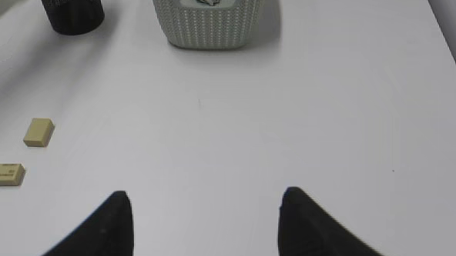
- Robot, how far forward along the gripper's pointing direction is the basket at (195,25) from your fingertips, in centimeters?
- 38.9 cm
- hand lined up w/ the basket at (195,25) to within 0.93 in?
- yep
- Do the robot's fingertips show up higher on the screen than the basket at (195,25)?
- nope
